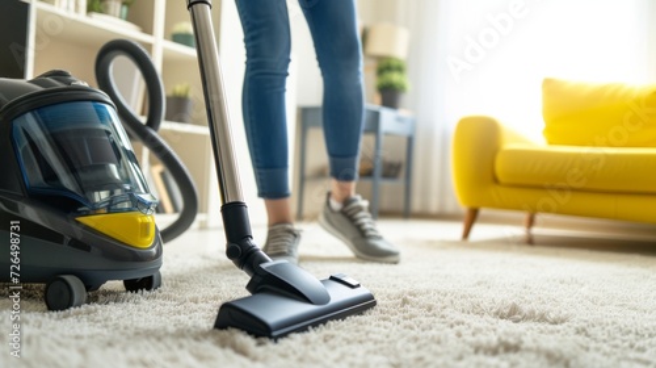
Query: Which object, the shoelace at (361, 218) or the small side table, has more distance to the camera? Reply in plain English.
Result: Of the shoelace at (361, 218) and the small side table, the one sitting further away is the small side table.
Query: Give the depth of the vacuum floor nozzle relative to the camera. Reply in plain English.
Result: The camera is separated from the vacuum floor nozzle by 5.3 feet.
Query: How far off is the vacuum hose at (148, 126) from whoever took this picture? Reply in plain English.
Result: In this image, the depth of the vacuum hose at (148, 126) is roughly 7.2 feet.
